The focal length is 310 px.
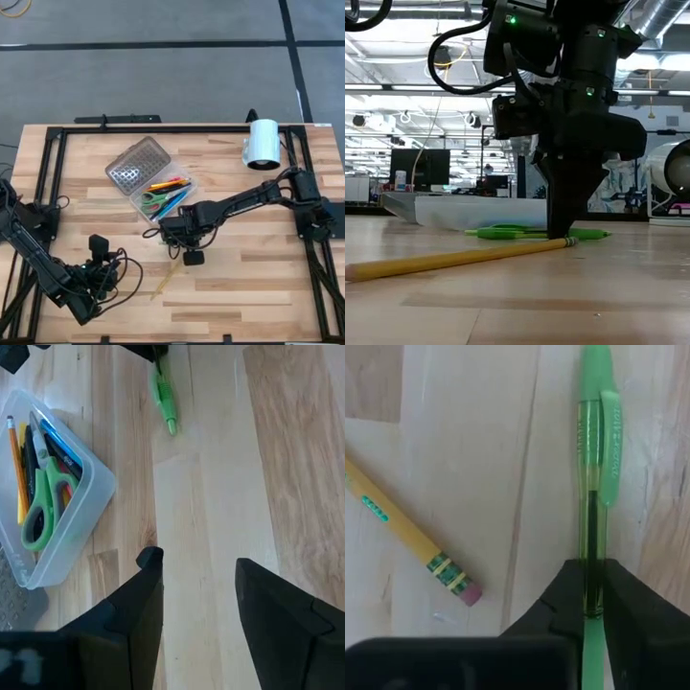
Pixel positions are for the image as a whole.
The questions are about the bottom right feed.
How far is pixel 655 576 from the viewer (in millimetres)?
100

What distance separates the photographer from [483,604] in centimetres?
10.8

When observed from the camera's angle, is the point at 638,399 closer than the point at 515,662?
No

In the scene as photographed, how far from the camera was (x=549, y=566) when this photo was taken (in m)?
0.104

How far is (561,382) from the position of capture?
3.68 inches

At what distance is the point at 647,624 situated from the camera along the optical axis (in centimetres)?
6.0

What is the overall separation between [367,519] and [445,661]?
0.273ft

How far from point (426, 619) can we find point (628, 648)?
0.242ft

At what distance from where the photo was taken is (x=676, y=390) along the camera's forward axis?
0.090 meters

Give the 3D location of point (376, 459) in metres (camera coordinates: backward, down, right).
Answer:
(-0.104, -0.018, -0.044)

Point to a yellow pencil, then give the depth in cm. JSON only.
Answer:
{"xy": [356, 493], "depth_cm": 10.5}

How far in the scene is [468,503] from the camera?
0.103 m

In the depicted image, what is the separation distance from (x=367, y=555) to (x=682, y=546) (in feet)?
0.345

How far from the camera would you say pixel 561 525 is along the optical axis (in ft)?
0.331

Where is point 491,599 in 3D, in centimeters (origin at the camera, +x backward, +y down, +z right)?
(-10.8, 2.8, -0.9)

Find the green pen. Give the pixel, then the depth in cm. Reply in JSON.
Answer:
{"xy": [592, 488], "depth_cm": 9.5}

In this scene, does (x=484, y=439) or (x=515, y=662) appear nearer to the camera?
(x=515, y=662)

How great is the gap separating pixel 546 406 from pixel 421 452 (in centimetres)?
4.2
